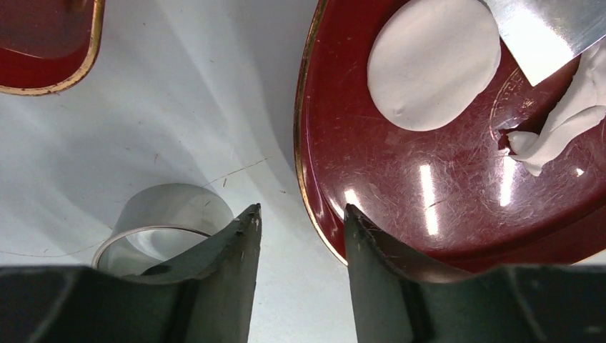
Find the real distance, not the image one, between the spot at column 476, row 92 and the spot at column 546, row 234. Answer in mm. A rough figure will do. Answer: 179
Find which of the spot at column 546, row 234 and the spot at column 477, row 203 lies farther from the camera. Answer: spot at column 546, row 234
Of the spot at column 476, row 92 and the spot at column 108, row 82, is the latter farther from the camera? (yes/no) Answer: No.
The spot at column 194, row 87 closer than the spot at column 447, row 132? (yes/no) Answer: Yes.
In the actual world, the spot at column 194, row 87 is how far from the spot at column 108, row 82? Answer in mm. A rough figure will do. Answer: 36
